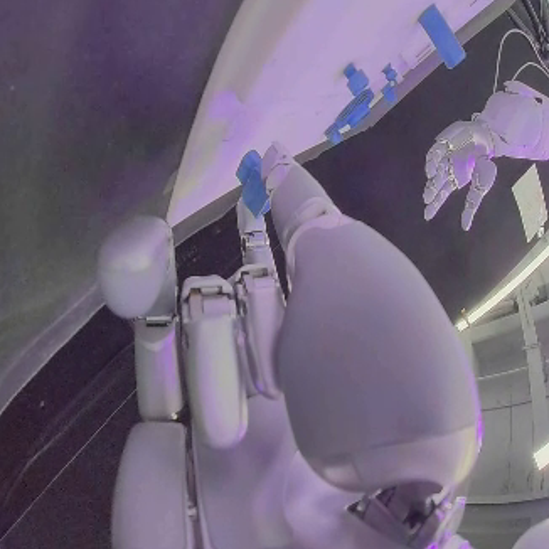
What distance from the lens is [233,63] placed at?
0.073 metres

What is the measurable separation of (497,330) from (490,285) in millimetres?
1704

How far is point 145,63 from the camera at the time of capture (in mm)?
53

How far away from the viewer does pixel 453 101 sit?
20.97 inches

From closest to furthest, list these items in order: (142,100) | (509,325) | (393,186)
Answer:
(142,100), (393,186), (509,325)

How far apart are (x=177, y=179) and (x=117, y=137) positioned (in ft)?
0.200

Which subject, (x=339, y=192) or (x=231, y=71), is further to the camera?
(x=339, y=192)

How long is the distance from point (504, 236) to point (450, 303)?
45.2 cm

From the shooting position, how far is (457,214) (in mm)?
887

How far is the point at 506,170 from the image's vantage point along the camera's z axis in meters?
0.723

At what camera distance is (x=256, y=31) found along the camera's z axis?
0.062m

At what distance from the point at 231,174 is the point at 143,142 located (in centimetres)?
11.4

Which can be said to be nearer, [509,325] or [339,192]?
[339,192]

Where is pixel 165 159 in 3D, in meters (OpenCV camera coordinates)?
(-0.057, -0.046, 0.105)

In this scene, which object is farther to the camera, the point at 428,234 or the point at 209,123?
the point at 428,234

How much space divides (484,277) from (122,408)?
1.693m

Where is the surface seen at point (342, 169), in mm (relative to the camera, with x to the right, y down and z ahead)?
(315, -397, 984)

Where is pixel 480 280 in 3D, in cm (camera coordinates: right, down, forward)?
(115.3, 5.1, 93.9)

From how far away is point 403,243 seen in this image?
3.327 ft

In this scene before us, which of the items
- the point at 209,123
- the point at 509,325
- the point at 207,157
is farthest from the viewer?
the point at 509,325

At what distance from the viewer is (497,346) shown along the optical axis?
180.3 centimetres

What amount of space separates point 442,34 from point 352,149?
0.954 metres

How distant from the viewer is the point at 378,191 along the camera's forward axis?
3.195ft
